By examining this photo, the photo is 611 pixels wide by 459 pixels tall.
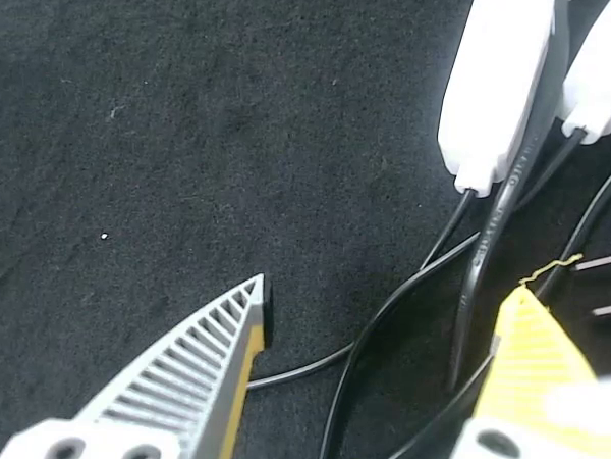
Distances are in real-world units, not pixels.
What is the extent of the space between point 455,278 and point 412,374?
0.03 metres

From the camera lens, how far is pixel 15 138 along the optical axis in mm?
197

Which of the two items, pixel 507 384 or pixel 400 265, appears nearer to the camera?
pixel 507 384

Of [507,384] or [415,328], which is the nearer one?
[507,384]

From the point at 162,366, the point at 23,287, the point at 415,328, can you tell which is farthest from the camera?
the point at 23,287

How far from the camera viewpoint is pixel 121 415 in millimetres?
82

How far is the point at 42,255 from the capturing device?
0.596ft

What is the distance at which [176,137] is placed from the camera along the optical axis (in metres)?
0.18

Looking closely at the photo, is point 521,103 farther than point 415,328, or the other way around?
point 415,328

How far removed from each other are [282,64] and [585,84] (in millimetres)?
99

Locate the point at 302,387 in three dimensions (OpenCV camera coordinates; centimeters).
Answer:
(-0.1, 5.0, 14.9)

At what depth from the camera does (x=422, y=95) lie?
0.16 meters

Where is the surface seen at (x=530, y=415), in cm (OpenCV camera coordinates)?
(4.2, 3.5, 8.9)

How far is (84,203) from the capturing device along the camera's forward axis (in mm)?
182

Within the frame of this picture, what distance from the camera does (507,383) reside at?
9.9 centimetres

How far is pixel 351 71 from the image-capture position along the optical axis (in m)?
0.17

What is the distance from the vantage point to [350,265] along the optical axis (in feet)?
0.50

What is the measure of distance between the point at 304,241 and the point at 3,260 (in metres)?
0.13

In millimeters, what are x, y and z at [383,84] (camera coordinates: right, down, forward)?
(28, -51, 163)

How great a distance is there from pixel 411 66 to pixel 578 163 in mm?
62

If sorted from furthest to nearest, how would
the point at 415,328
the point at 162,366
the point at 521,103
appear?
the point at 415,328 > the point at 521,103 > the point at 162,366

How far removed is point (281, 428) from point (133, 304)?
68 millimetres

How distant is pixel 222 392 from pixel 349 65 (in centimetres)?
12.3
